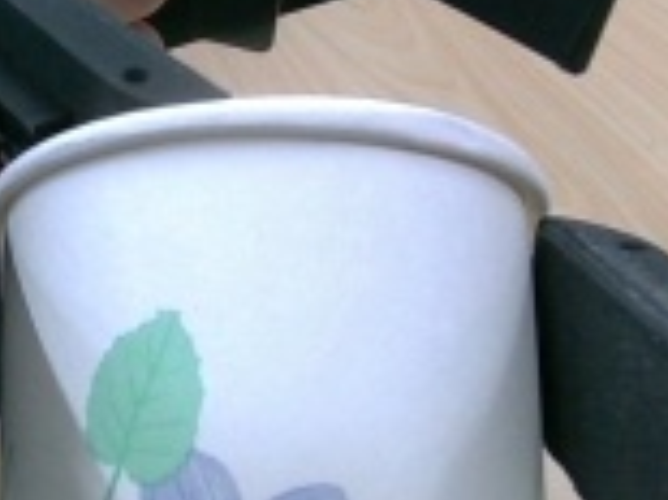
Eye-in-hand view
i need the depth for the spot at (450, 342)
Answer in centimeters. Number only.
7.8
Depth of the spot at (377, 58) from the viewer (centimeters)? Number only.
49.7
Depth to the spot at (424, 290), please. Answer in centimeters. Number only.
7.7
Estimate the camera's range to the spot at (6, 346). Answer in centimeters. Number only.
8.1
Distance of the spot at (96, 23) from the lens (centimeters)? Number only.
10.1
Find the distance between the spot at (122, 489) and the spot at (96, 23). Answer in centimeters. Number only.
5.3
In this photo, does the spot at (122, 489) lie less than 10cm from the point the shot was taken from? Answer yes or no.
yes
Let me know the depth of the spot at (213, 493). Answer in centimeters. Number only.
7.1
